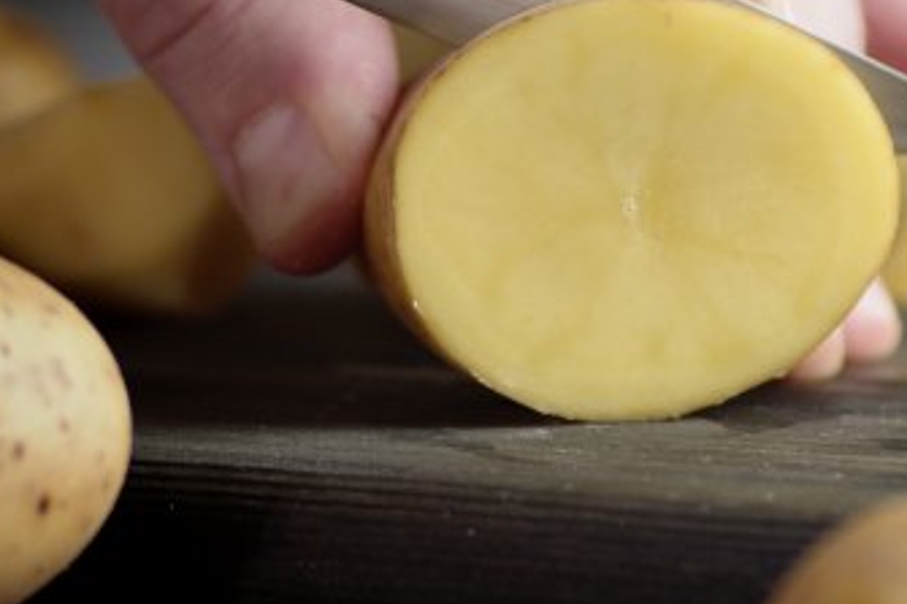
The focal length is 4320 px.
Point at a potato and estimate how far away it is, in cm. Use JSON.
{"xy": [632, 207], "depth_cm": 53.4}
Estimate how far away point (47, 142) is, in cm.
69.9
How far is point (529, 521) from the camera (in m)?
0.491
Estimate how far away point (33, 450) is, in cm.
47.0
